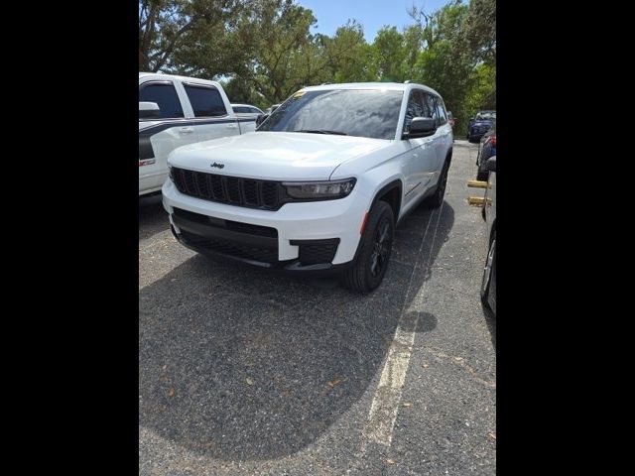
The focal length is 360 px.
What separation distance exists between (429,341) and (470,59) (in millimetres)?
26525

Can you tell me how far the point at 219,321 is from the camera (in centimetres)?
278

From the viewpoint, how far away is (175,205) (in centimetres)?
299

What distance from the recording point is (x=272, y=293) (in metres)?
3.16

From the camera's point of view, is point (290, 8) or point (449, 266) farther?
point (290, 8)

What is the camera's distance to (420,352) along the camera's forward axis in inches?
99.0

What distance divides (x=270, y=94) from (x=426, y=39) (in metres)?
20.8

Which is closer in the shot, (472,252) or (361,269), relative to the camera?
(361,269)

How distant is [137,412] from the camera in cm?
120

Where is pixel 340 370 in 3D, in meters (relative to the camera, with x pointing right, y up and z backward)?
(0.15, -0.85, -2.30)

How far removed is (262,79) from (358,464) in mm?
30760

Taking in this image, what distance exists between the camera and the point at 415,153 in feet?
12.2

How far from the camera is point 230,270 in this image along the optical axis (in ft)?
11.6

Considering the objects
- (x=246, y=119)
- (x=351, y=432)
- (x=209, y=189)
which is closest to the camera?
(x=351, y=432)

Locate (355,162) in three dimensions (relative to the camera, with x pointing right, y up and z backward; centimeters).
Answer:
(28, 56, -265)

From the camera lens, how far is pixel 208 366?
232 cm

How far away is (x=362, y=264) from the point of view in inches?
115

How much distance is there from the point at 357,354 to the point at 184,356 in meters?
1.17

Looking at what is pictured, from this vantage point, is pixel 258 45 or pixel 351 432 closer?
pixel 351 432

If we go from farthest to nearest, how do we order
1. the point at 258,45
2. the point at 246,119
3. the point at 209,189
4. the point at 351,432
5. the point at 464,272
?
the point at 258,45, the point at 246,119, the point at 464,272, the point at 209,189, the point at 351,432

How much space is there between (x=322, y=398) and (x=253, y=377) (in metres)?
0.46

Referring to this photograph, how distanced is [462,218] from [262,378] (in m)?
4.44

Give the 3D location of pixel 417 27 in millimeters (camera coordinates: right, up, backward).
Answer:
(10928, 23107, -39500)
